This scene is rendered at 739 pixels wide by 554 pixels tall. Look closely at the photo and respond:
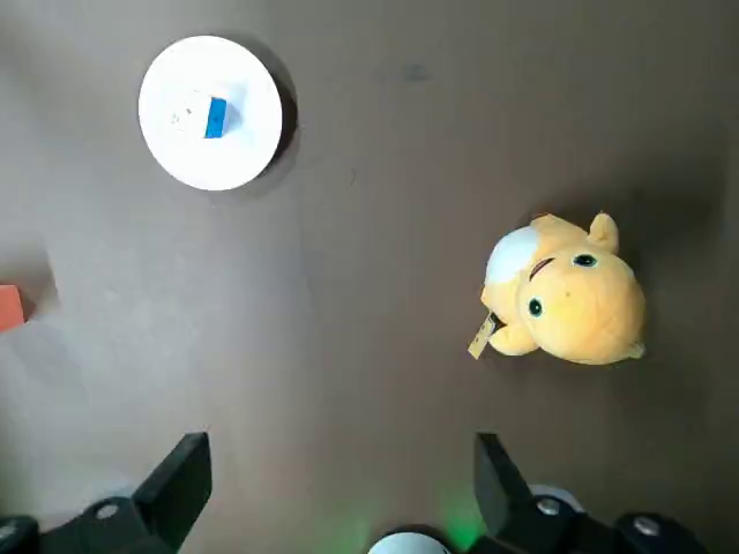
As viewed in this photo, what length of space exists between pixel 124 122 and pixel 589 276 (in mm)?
587

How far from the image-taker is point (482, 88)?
547 mm

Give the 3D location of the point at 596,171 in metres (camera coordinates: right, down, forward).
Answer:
(0.285, -0.136, 0.562)

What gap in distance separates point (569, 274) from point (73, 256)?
64.8 cm

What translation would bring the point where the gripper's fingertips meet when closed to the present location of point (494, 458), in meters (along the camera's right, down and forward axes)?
(0.042, -0.005, -0.034)

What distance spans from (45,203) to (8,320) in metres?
0.18

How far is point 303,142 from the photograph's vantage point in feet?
1.88

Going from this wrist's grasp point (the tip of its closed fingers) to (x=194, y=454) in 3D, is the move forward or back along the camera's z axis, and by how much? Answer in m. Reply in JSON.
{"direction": "back", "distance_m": 0.031}

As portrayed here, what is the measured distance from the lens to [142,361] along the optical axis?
666 mm

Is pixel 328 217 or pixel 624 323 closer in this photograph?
pixel 624 323

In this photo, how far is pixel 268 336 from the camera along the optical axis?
0.64 meters

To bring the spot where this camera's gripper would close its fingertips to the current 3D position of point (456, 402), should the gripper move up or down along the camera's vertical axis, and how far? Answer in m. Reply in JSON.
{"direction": "down", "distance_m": 0.125}

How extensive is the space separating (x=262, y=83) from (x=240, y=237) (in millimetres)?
199

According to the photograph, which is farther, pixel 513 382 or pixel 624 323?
pixel 513 382

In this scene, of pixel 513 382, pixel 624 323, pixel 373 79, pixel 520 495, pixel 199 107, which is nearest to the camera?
pixel 520 495

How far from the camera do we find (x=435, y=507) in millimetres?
694

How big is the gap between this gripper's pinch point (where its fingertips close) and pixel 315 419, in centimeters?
54.2

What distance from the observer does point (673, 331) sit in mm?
605

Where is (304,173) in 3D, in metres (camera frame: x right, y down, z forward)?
(-0.087, -0.138, 0.584)

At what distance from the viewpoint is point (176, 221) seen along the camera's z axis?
611 millimetres

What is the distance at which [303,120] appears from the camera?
0.57 metres

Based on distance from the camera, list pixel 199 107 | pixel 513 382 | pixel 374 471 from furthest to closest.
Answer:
pixel 374 471 > pixel 513 382 > pixel 199 107

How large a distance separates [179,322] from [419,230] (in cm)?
36.9

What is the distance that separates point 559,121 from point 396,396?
42.8 centimetres

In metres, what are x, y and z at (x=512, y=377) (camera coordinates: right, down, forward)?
(0.201, 0.141, 0.635)

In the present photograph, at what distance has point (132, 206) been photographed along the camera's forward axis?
61.0 centimetres

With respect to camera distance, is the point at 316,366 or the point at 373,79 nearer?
the point at 373,79
